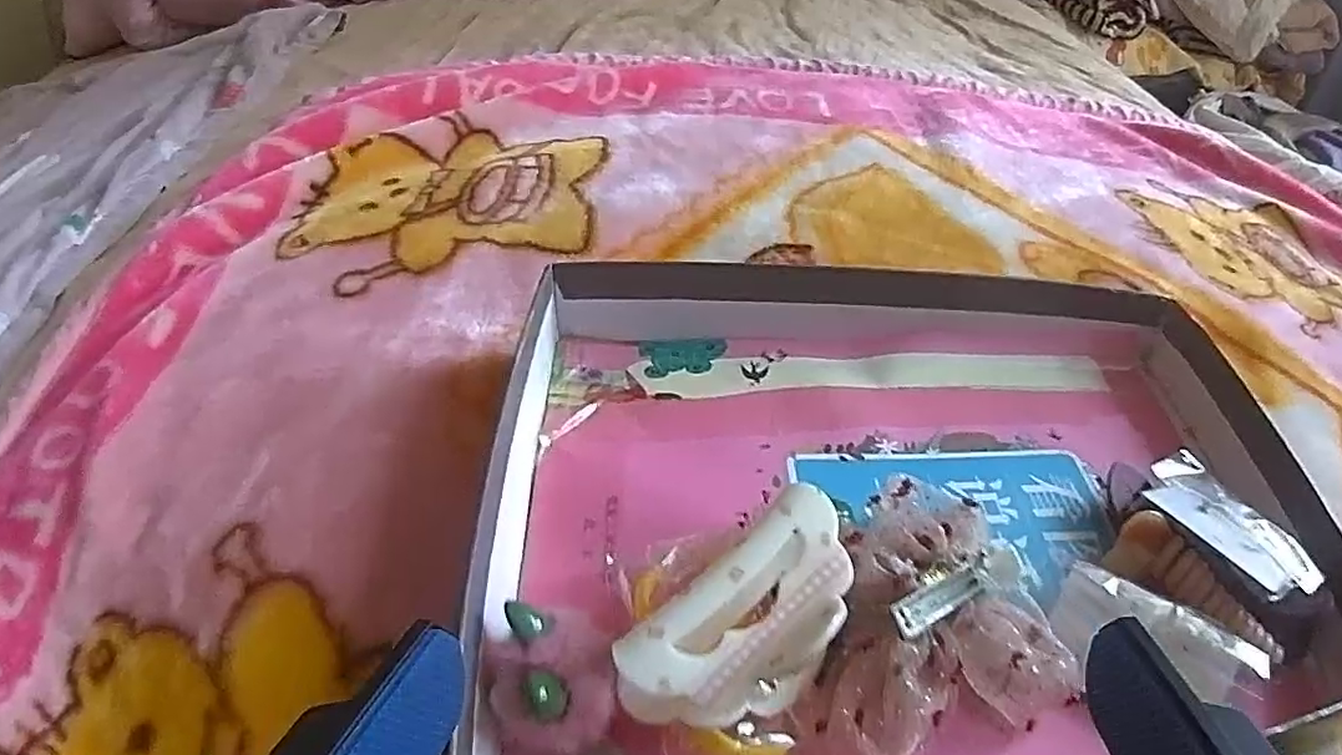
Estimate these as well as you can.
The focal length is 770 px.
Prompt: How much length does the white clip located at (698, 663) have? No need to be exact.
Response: 69 mm.

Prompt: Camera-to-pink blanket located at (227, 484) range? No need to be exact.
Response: 243 mm.

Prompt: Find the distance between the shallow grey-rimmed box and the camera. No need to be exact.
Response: 321 mm.

